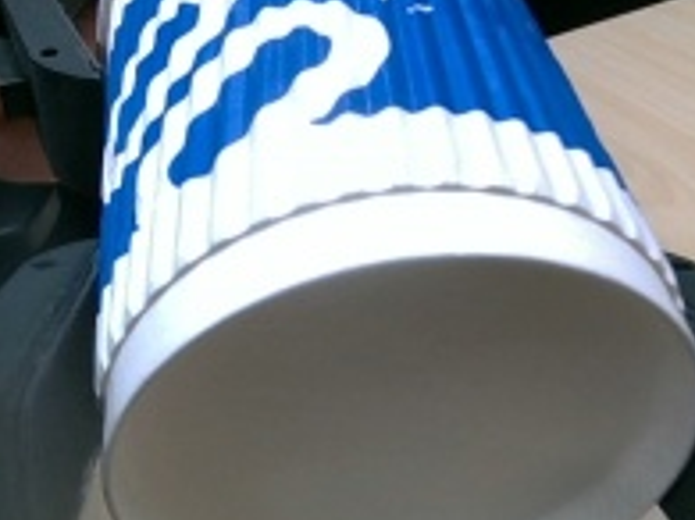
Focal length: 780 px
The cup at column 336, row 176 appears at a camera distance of 0.055 metres.
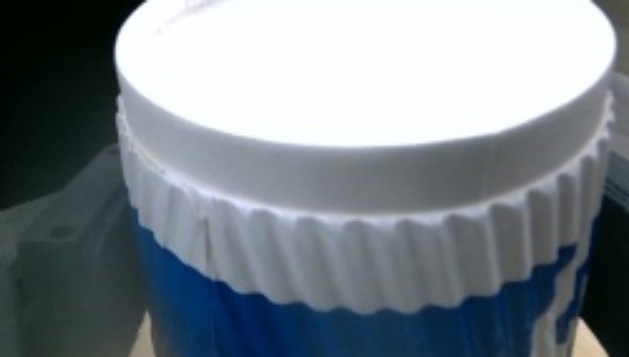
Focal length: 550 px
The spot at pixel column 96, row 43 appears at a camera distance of 1.212 metres.
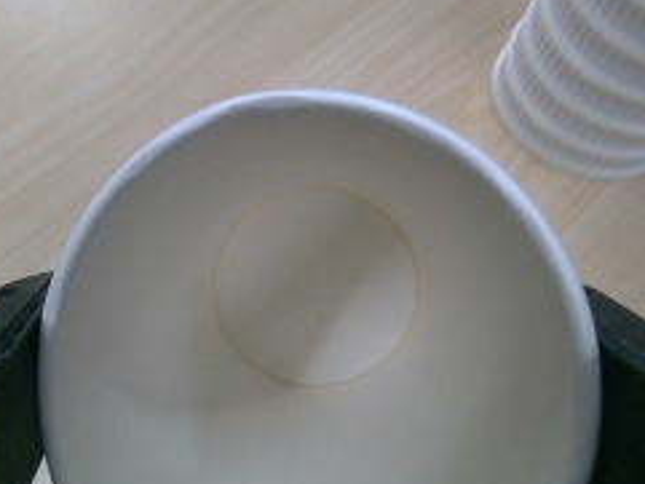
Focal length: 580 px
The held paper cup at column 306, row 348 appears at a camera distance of 0.129 metres.
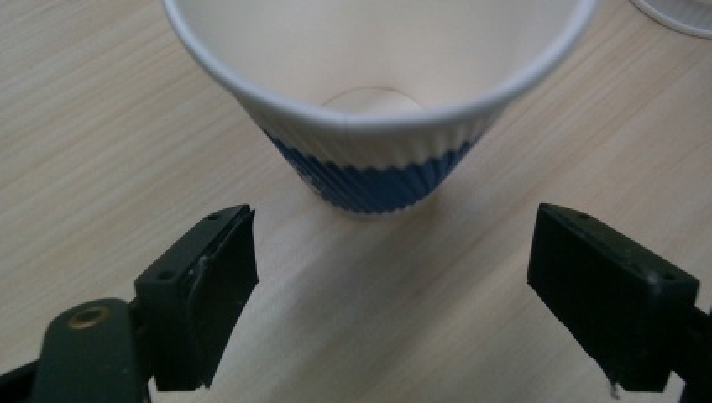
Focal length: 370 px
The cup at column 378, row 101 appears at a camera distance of 0.158 metres.
